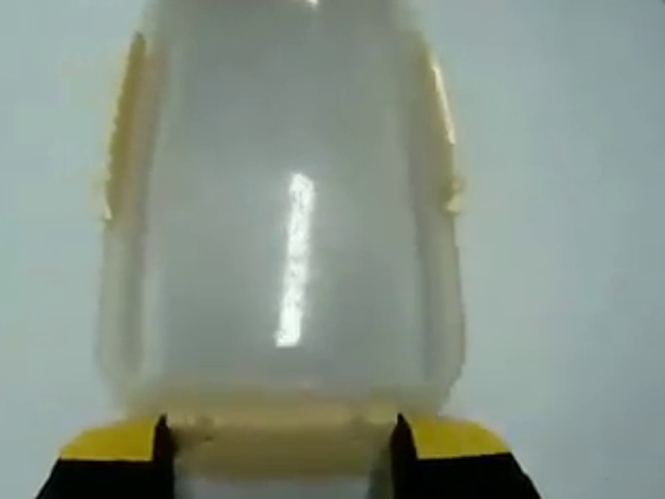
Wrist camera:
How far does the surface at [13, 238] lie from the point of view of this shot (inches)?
approx. 5.2 inches
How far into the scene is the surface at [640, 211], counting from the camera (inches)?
approx. 6.4 inches
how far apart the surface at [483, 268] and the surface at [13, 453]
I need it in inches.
approx. 6.8 inches
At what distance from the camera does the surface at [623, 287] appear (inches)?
approx. 5.9 inches
